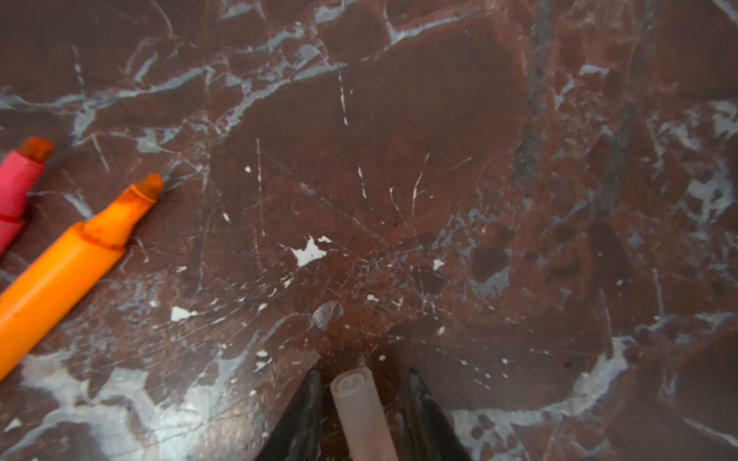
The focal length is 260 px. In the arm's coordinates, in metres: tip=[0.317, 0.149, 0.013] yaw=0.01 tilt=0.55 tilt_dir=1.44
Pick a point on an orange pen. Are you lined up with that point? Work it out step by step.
Orange pen: at (60, 277)
Going straight down, the gripper lands at: (356, 380)
Offset right in the image ≈ -0.093 m
Offset up in the image ≈ 0.037 m
Image right, in the arm's axes = (cos(yaw), sin(yaw)) = (cos(0.01), sin(0.01)) = (1.000, 0.010)
Image up, in the arm's axes = (-sin(yaw), cos(yaw)) = (-0.010, 1.000)
Move = offset right × image right + offset up × image up = -0.093 × (1.000, 0.010) + 0.037 × (-0.010, 1.000) = (-0.093, 0.036) m
Target = tip + move = (0.317, 0.149) + (-0.093, 0.036) = (0.224, 0.185) m
Distance to move = √((-0.093)² + 0.036²) = 0.100 m
Lined up (within 0.02 m)? 0.100 ≥ 0.02, so no
